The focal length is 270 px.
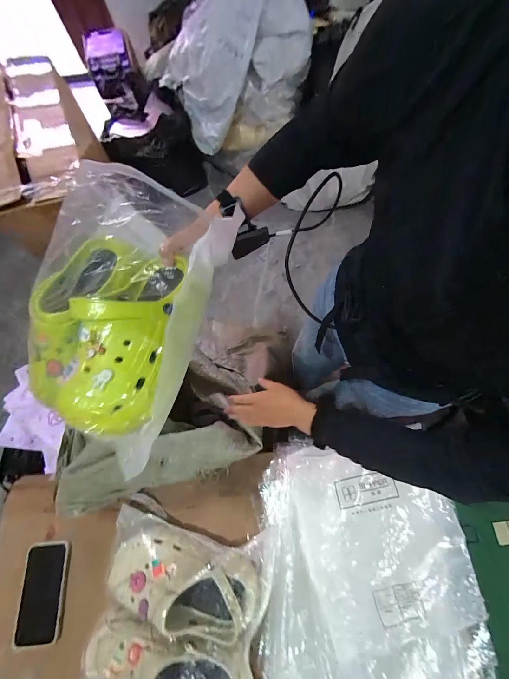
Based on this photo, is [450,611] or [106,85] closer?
[450,611]

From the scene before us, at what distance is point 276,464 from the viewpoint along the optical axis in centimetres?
57.1

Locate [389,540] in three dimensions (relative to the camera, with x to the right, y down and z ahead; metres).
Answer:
(0.253, 0.376, 0.490)

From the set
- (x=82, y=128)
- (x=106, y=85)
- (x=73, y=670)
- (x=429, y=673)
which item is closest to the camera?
(x=429, y=673)

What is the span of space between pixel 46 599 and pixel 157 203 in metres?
0.73

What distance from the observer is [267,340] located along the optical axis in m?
1.07

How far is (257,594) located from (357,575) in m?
0.18

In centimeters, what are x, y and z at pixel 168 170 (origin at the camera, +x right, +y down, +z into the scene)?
(-43.9, -86.5, 142.7)

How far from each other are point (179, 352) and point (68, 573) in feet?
1.77

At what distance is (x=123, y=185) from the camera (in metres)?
0.32

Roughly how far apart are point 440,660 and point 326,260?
1320mm

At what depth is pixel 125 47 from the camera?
1295 mm

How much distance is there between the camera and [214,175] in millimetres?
1497

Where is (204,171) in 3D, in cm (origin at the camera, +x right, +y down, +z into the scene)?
(-26.3, -89.6, 148.0)

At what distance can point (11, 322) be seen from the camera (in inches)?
51.07

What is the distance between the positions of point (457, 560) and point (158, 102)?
1.89 m

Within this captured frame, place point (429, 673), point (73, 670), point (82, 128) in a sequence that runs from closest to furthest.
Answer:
point (429, 673), point (73, 670), point (82, 128)

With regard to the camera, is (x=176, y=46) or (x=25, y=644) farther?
(x=176, y=46)

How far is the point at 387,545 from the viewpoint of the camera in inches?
19.21

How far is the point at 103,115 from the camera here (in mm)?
1760

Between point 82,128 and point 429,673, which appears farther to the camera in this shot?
point 82,128

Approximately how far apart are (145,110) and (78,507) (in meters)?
1.60

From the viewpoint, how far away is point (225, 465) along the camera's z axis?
0.57 meters
